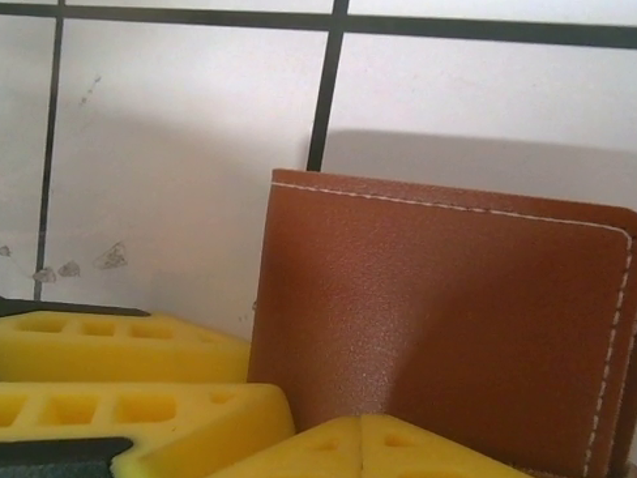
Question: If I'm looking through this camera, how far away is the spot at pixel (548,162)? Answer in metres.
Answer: About 0.096 metres.

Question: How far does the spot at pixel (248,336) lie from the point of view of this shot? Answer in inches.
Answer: 5.3 inches from the camera.

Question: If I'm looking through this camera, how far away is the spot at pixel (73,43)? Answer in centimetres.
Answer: 16.3 centimetres from the camera.

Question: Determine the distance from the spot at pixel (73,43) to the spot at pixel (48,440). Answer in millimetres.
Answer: Straight line: 129 millimetres.

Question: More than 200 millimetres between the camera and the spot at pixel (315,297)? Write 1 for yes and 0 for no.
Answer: 0

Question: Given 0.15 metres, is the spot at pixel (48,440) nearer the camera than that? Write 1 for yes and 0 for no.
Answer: 1

